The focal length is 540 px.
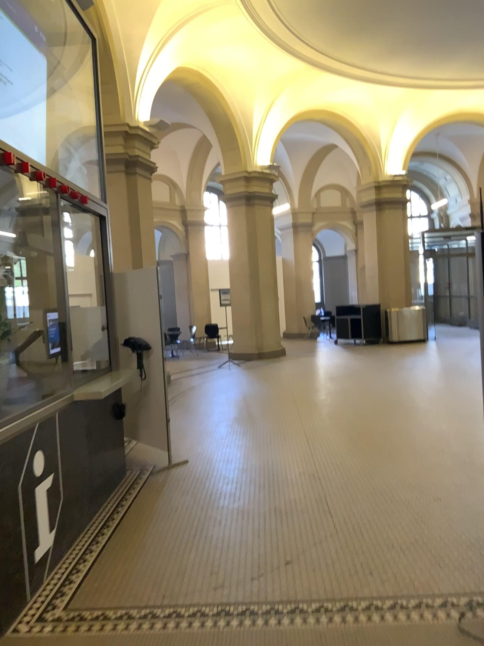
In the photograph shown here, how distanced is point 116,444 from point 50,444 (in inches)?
60.8

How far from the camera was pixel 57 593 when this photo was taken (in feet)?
9.73

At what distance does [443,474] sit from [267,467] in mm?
1521

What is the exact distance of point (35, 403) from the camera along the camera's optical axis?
123 inches

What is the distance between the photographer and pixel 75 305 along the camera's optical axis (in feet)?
13.6

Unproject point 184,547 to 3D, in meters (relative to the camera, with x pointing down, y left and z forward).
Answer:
(1.49, 0.37, 3.47)

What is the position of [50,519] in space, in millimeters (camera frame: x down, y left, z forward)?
(1242, 1162, 3285)

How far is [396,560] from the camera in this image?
3145 mm

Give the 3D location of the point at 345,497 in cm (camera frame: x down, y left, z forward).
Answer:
(139, -80, 414)

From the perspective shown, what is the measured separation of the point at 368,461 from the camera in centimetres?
491

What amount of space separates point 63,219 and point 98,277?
1215 millimetres

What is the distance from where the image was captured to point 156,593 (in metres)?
2.95

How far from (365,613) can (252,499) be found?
1.65 m

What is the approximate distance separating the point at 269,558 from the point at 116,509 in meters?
1.43

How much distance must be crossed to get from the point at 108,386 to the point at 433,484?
2.69m

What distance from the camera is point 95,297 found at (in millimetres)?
4848

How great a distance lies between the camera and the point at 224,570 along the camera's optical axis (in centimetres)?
315

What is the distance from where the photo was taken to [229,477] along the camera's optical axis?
4.75 metres
